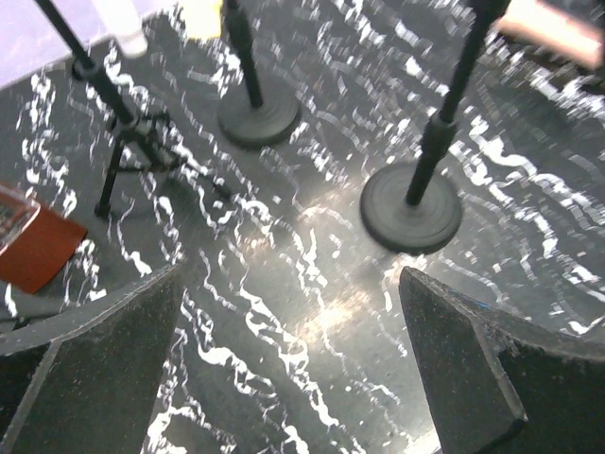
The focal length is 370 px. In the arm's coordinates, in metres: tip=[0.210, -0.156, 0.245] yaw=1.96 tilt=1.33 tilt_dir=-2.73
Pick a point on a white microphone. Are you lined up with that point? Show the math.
White microphone: at (118, 14)
Spot straight below the gripper: (310, 354)
Gap right in the image ≈ -0.164 m
Gap up in the image ≈ 0.268 m
Image right, in the arm's axes = (cos(yaw), sin(yaw)) = (cos(1.96), sin(1.96)) = (-0.379, 0.925)
Image up, in the arm's axes = (-sin(yaw), cos(yaw)) = (-0.925, -0.379)
Move = gap right * image right + gap up * image up = -0.164 * (-0.379, 0.925) + 0.268 * (-0.925, -0.379) = (-0.186, -0.253) m
New position = tip + move = (0.210, -0.156) + (-0.186, -0.253) = (0.024, -0.409) m
Length of the move = sqrt((-0.186)^2 + (-0.253)^2) = 0.314 m
Lined up (within 0.02 m)? 0.314 >= 0.02, so no
